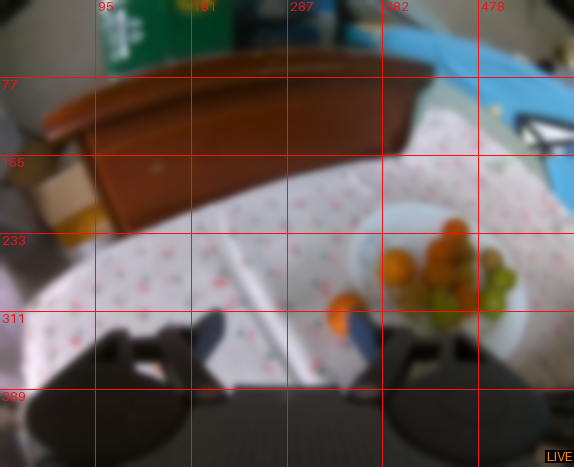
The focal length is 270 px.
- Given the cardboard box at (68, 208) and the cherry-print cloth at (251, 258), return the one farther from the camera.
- The cardboard box.
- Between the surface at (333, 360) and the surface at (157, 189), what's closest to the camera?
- The surface at (333, 360).
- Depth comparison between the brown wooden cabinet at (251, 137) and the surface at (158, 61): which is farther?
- The brown wooden cabinet at (251, 137).
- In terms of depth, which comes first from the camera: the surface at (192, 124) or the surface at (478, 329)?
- The surface at (478, 329).
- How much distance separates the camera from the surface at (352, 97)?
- 28.4 centimeters.
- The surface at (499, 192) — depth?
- 27.3 centimeters.
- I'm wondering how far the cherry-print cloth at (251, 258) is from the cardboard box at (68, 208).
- 30.9 centimeters.
